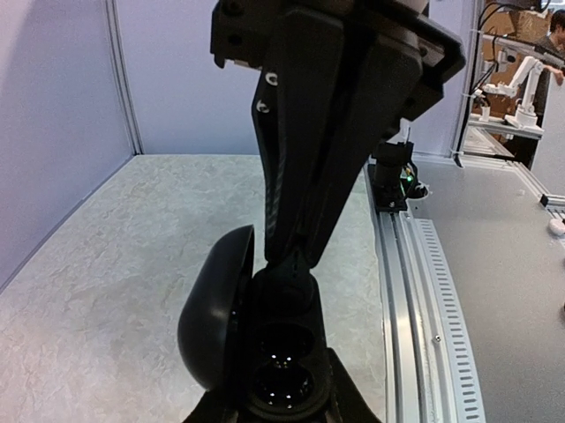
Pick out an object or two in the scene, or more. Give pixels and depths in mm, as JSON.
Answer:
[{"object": "metal rail", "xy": [424, 292], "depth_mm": 417}]

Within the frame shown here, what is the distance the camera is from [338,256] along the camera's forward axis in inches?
19.45

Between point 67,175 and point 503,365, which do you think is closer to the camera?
point 503,365

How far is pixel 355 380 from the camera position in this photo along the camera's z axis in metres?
0.315

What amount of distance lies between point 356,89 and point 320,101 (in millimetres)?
12

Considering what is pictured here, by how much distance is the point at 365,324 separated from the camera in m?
0.381

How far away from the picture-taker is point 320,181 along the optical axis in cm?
8.8

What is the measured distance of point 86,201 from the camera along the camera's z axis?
676mm

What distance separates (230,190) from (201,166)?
0.531 ft

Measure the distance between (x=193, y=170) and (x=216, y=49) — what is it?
0.697 m

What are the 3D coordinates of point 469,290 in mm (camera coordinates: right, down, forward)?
(305, 133, 407)

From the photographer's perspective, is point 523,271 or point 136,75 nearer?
point 523,271

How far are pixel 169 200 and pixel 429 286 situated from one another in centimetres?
56.2

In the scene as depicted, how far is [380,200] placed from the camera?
0.604 meters

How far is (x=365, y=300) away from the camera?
41.5cm

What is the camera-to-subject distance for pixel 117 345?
13.95 inches

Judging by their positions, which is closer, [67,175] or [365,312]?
[365,312]

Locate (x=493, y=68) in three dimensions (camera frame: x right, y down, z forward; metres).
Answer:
(0.590, -0.385, 0.622)
